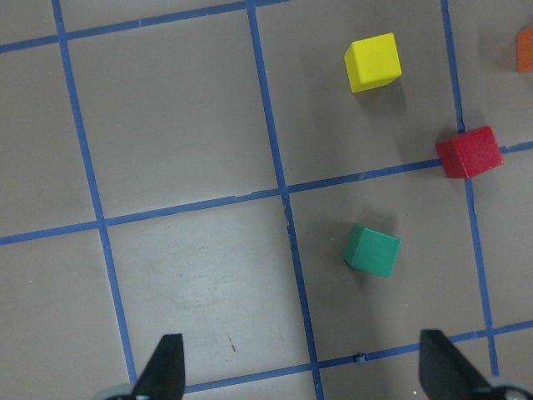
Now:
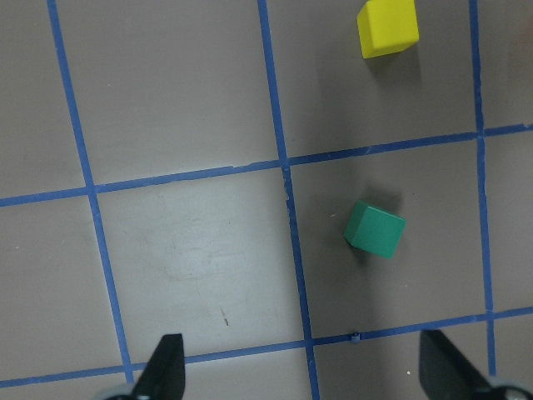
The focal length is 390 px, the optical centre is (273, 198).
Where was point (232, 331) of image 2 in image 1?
[239, 357]
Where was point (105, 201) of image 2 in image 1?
[115, 233]
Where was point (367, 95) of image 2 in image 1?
[358, 125]
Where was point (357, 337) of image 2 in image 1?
[362, 358]
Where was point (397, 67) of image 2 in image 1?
[384, 99]
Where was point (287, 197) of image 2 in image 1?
[288, 223]
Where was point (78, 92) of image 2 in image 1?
[90, 133]
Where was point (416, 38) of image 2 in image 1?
[399, 73]
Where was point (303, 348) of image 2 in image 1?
[309, 372]
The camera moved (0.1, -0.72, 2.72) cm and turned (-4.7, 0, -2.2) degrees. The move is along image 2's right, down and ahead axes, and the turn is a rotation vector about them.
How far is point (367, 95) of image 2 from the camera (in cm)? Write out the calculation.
In image 1: (358, 125)
Lens distortion: small
With the camera's turn undone = (358, 125) rotated by (4.7, 0, 2.2) degrees = (363, 95)
Parallax in x = 363 - 367 = -4 px, too small to triangulate
Depth by eye: about 46.1 cm
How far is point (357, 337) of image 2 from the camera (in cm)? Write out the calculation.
In image 1: (362, 358)
Lens distortion: small
With the camera's turn undone = (362, 358) rotated by (4.7, 0, 2.2) degrees = (354, 325)
Parallax in y = 325 - 337 = -12 px
Pixels from centre = 325 - 198 = 127 px
Depth = (focal length * move down - pixels from centre * move ahead) / parallax = (390 * (-0.72) - 127 * 2.72) / (-12) = (-280.8 - 345.44) / (-12) = -626.24 / (-12) = 52.2 cm
